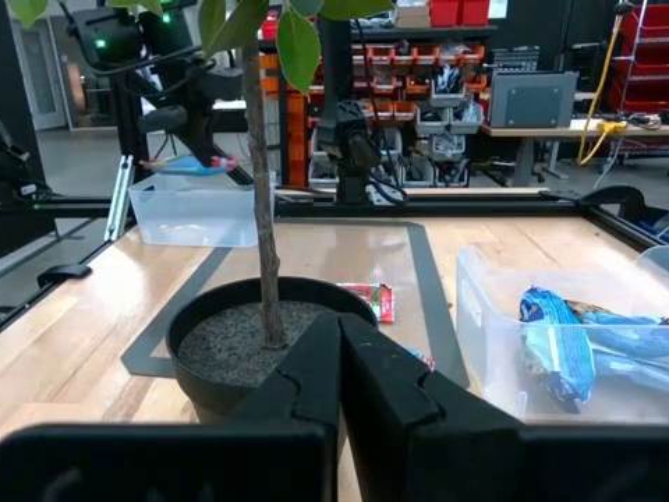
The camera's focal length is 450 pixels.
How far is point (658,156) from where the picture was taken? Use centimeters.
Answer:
Approximately 386.0 centimeters.
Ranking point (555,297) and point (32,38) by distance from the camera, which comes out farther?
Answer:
Point (32,38).
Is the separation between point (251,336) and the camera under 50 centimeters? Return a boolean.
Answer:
True
